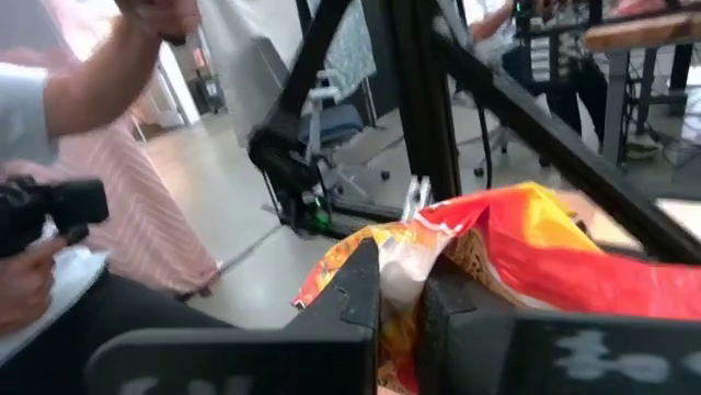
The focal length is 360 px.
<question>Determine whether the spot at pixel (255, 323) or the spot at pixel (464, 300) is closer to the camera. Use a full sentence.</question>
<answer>Of the two, the spot at pixel (255, 323) and the spot at pixel (464, 300), the one nearest the camera is the spot at pixel (464, 300).</answer>
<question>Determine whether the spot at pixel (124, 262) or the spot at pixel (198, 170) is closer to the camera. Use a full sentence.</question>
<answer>Of the two, the spot at pixel (124, 262) and the spot at pixel (198, 170), the one nearest the camera is the spot at pixel (124, 262).</answer>
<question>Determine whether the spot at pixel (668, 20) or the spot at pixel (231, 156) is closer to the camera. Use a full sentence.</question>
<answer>Of the two, the spot at pixel (668, 20) and the spot at pixel (231, 156), the one nearest the camera is the spot at pixel (668, 20).</answer>
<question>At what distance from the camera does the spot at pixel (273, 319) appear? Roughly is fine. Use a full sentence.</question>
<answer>In this image, the depth of the spot at pixel (273, 319) is roughly 157 cm.</answer>
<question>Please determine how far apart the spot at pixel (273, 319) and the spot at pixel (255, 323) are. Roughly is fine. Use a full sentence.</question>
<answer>The Euclidean distance from the spot at pixel (273, 319) to the spot at pixel (255, 323) measures 8 cm.</answer>
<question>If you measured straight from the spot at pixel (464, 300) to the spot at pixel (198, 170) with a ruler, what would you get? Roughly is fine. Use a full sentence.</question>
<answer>Taking depth into account, the spot at pixel (464, 300) and the spot at pixel (198, 170) are 426 cm apart.</answer>
